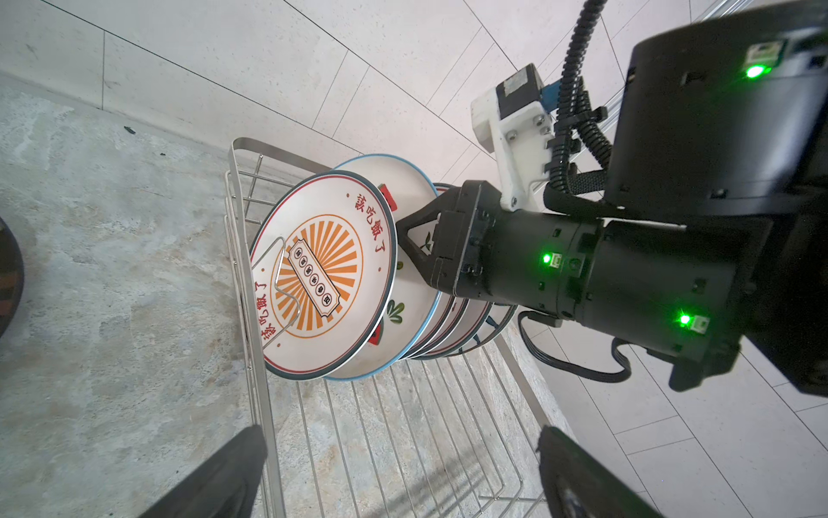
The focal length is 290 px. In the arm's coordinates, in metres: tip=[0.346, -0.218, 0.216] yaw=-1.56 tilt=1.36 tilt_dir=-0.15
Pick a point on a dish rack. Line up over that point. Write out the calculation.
Dish rack: at (415, 441)
Spot straight below the gripper: below the picture
Offset right in the picture: about 0.177 m
Offset up in the picture: about 0.100 m
Picture right, in the arm's axes = (cos(yaw), sin(yaw)) = (cos(-1.56), sin(-1.56)) = (0.011, -1.000)
Picture up, in the arm's axes = (-sin(yaw), cos(yaw)) = (1.000, 0.011)
Move = offset right * picture right + offset up * picture up = 0.177 * (0.011, -1.000) + 0.100 * (1.000, 0.011) = (0.102, -0.176) m
Goal = tip + move = (0.346, -0.218) + (0.102, -0.176) = (0.448, -0.394) m
Length of the move = sqrt(0.102^2 + (-0.176)^2) = 0.203 m
Already lined up (within 0.02 m)? 0.203 >= 0.02, so no
